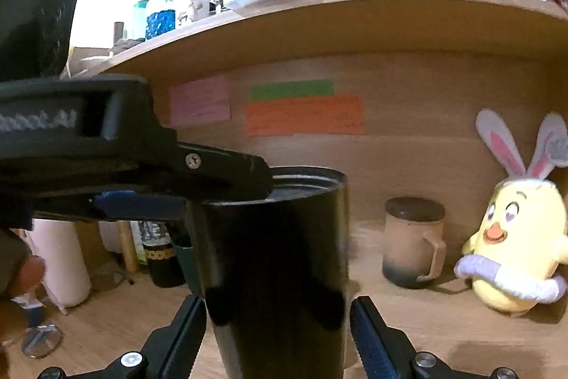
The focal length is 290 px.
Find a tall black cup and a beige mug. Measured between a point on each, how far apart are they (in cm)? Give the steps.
Tall black cup: pixel (272, 258), depth ≈ 9.4 cm
Beige mug: pixel (414, 246), depth ≈ 35.8 cm
Offset in the image plane ≈ 18.6 cm
Depth offset = 35.8 − 9.4 = 26.4 cm
Straight-line distance = √(offset in the image plane² + depth offset²) = √(18.6² + 26.4²) = 32.3 cm
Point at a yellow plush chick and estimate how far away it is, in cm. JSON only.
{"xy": [522, 235], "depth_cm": 24.9}
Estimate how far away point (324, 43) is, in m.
0.328
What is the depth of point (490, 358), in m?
0.235
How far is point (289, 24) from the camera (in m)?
0.250
